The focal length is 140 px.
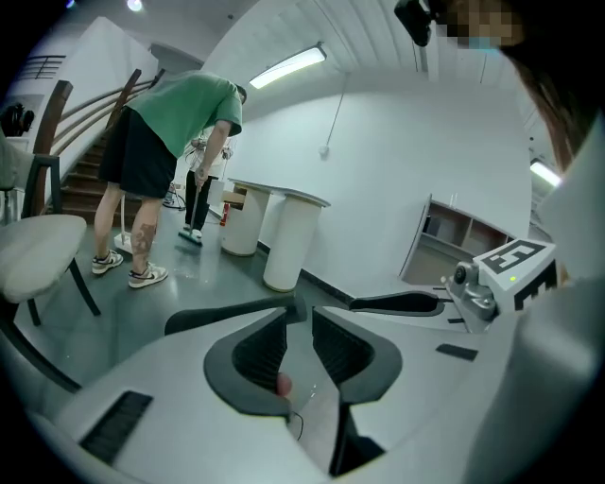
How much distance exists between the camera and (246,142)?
2215 millimetres

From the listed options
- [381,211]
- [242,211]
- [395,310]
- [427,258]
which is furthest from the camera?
[242,211]

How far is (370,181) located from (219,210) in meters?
2.735

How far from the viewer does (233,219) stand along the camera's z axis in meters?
1.315

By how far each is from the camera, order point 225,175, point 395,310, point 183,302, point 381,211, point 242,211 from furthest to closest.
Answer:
point 225,175 > point 242,211 > point 381,211 > point 183,302 > point 395,310

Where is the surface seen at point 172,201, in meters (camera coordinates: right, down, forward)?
(-2.794, -0.834, 2.422)

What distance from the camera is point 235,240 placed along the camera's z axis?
1.355m

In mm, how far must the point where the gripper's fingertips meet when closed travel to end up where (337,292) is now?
1213

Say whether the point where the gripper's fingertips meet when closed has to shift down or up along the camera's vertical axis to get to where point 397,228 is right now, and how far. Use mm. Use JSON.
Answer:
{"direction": "up", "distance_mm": 143}

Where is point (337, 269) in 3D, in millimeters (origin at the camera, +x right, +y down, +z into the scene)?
(323, 264, 1229)

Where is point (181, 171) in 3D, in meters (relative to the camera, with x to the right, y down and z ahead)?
(-4.219, -2.432, 3.888)

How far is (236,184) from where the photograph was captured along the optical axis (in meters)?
1.302

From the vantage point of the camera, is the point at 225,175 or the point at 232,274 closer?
the point at 232,274

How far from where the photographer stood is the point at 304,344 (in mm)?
664

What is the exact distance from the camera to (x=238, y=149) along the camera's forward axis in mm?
2355

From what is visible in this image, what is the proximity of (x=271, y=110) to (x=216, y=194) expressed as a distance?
199.1 cm

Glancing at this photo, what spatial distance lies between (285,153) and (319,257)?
53.27 inches

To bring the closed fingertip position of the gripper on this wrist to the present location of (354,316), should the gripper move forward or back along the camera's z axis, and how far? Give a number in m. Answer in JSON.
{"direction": "back", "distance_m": 0.025}

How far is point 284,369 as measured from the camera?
49.4cm

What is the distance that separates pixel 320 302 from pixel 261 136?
2479 millimetres

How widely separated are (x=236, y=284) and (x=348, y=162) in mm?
1397

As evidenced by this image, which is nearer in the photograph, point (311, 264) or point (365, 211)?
point (365, 211)

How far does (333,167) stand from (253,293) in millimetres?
1293

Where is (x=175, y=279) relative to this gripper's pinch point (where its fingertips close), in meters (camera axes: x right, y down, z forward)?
(-0.821, 0.200, 0.619)

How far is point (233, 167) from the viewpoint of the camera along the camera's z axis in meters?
2.411

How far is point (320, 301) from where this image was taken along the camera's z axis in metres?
1.111
